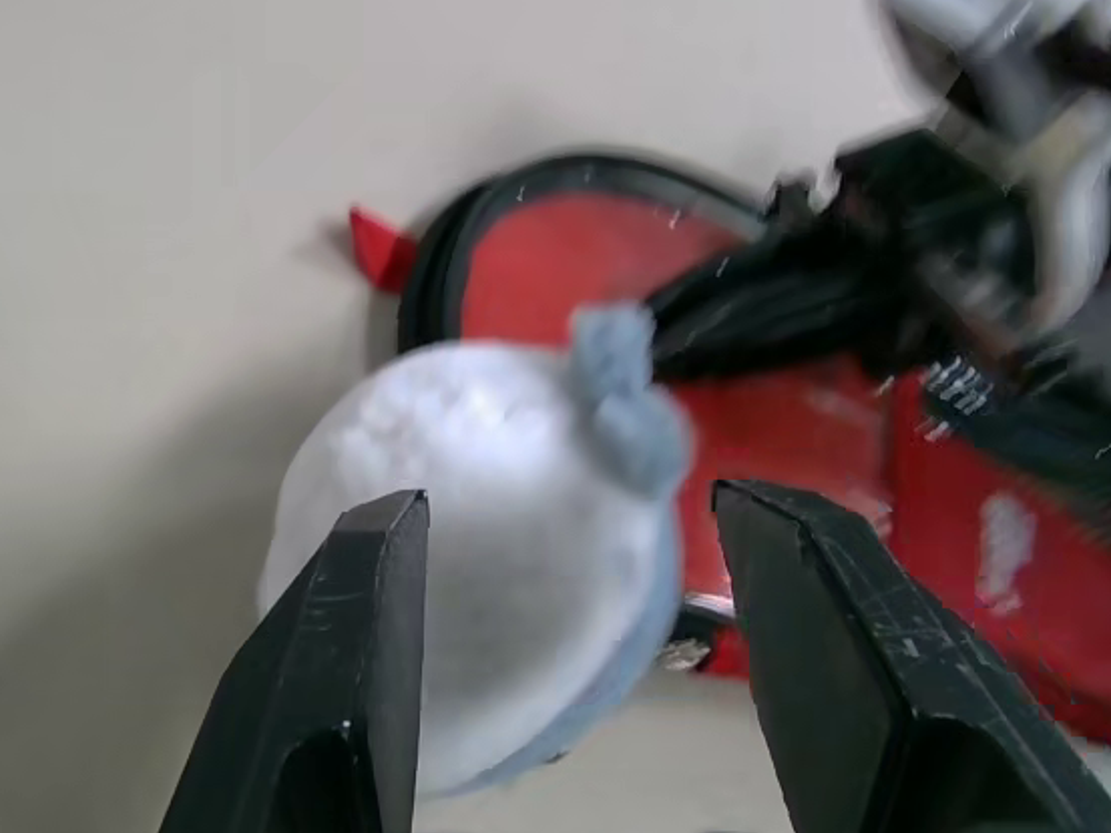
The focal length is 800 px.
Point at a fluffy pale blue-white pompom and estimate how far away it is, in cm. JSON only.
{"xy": [493, 534], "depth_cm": 11.7}
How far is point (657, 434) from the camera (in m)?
0.12
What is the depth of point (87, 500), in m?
0.15
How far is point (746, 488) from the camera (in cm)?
10.4
